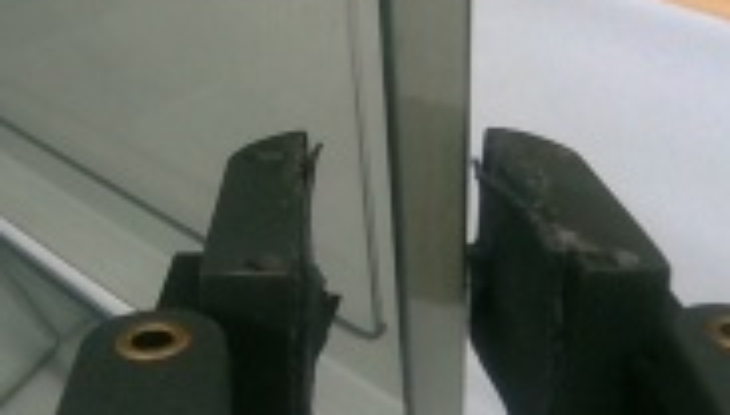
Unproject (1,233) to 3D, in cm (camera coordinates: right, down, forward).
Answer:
(-6.9, 0.5, 16.2)

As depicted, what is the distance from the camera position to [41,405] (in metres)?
0.18

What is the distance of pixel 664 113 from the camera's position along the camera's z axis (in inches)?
8.24

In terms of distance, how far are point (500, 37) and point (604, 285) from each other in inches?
6.69

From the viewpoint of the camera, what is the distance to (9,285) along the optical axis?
173mm

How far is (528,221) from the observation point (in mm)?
86

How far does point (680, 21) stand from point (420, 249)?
6.45 inches

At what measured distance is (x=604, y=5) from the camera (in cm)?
23.8

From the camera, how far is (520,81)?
225mm

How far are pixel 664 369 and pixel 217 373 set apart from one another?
38mm

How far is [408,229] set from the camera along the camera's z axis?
0.299ft

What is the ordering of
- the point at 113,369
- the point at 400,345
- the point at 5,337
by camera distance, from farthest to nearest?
the point at 5,337 > the point at 400,345 > the point at 113,369

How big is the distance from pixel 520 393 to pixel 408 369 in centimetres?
1.7

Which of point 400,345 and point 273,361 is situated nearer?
point 273,361

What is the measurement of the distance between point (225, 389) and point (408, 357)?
0.04m

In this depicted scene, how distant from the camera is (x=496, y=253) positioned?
9.4 centimetres

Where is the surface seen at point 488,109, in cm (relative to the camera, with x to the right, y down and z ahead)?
(3.1, -2.5, 22.0)

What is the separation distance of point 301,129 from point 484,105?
0.12 metres

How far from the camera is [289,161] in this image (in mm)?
101

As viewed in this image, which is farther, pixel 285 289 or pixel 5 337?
pixel 5 337

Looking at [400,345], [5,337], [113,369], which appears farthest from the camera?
[5,337]

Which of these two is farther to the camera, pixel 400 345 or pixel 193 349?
pixel 400 345

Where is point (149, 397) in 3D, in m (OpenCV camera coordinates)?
(-0.017, 0.015, 0.066)
